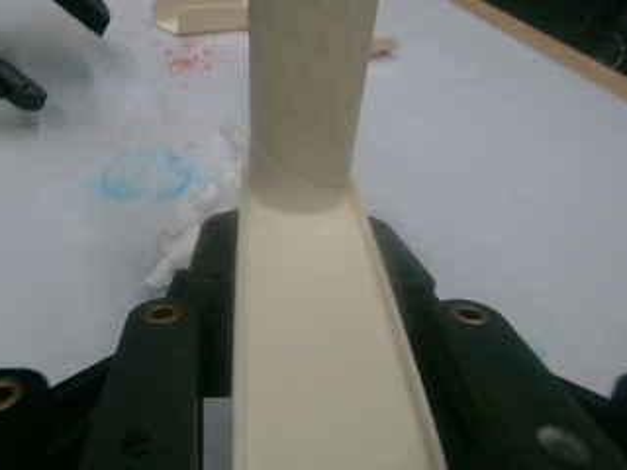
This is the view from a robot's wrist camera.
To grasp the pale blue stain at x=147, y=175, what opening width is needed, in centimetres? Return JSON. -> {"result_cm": 4.9}
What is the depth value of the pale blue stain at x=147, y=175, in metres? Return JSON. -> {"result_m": 0.240}
